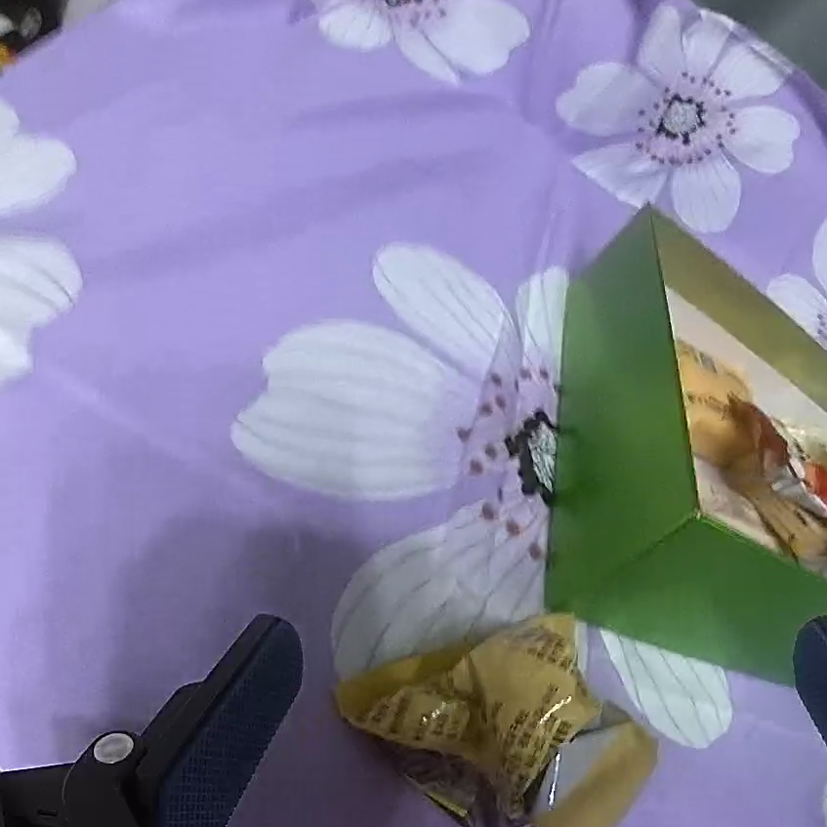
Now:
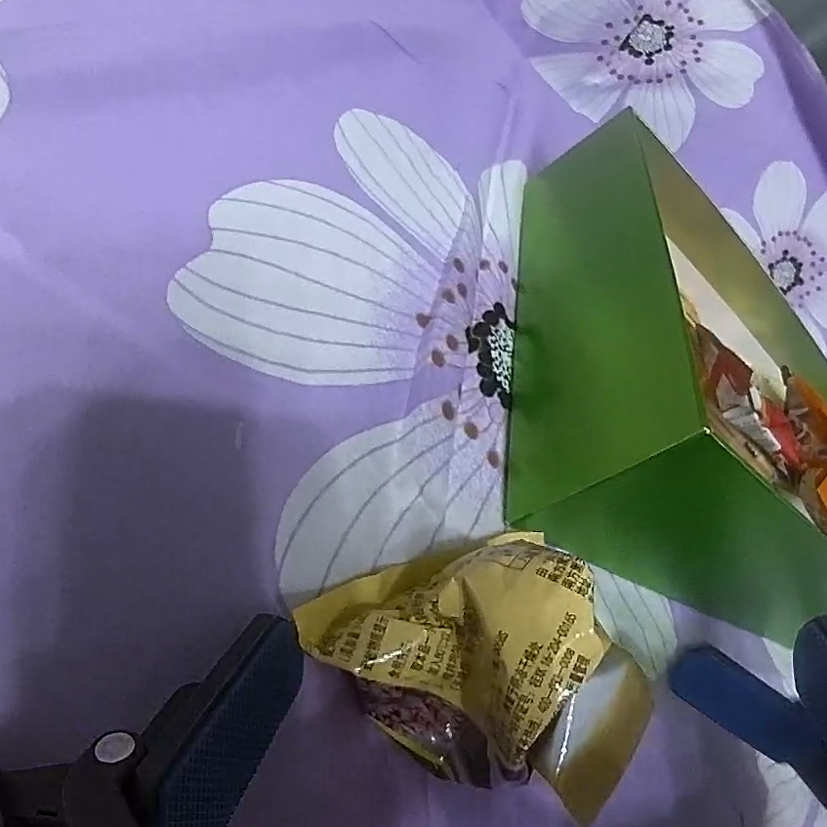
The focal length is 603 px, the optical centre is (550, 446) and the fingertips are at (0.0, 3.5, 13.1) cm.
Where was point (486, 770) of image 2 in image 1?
[496, 819]
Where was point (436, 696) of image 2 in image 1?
[458, 757]
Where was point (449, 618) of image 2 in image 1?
[463, 692]
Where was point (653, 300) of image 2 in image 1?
[661, 396]
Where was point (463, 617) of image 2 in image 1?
[473, 691]
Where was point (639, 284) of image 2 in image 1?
[651, 382]
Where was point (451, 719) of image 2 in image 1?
[471, 776]
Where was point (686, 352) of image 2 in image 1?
[689, 437]
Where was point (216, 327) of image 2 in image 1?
[274, 458]
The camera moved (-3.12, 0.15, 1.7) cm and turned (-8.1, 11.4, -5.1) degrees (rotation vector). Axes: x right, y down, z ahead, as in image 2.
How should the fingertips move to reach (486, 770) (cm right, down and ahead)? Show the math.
Match in image 1: (496, 819)
Lens distortion: noticeable, but triangulation still works here
Corrected for the turn = (496, 819) rotated by (8.1, -11.4, 5.1) degrees = (351, 711)
Parallax in x = 351 - 486 = -135 px
Pixels from centre = 351 - 550 = -199 px
Depth = (focal length * move right - pixels from centre * move ahead) / parallax = (603 * (-3.12) - (-199) * 1.7) / (-135) = (-1881.36 - (-338.3)) / (-135) = -1543.06 / (-135) = 11.4 cm
Right of the camera ≈ -1.4 cm
Down from the camera ≈ 6.9 cm
From the fingertips = (right, down, depth) - fingertips = (-1.4, 6.9, 11.4) - (0.0, 3.5, 13.1) = (-1.4, 3.4, -1.7) cm
Would closing now pinch that exact spot? no
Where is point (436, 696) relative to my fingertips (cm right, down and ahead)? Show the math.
Match in image 1: (458, 757)
Lens distortion: noticeable, but triangulation still works here
Corrected for the turn = (458, 757) rotated by (8.1, -11.4, 5.1) degrees = (315, 655)
Parallax in x = 315 - 436 = -121 px
Pixels from centre = 315 - 550 = -235 px
Depth = (focal length * move right - pixels from centre * move ahead) / parallax = (603 * (-3.12) - (-235) * 1.7) / (-121) = (-1881.36 - (-399.5)) / (-121) = -1481.86 / (-121) = 12.2 cm
Right of the camera ≈ -2.5 cm
Down from the camera ≈ 5.5 cm
From the fingertips = (right, down, depth) - fingertips = (-2.5, 5.5, 12.2) - (0.0, 3.5, 13.1) = (-2.5, 2.0, -0.9) cm
Would closing now pinch that exact spot? maybe
